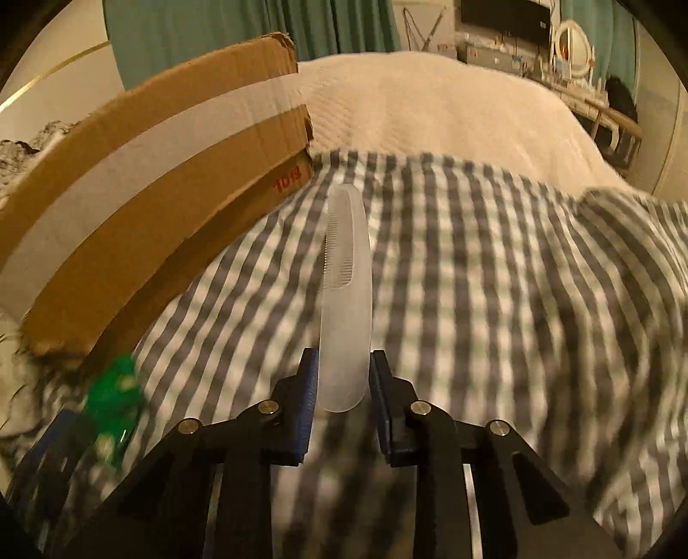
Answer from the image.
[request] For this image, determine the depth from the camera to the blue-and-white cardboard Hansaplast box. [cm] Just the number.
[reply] no blue-and-white cardboard Hansaplast box in this image
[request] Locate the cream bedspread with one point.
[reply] 430,108
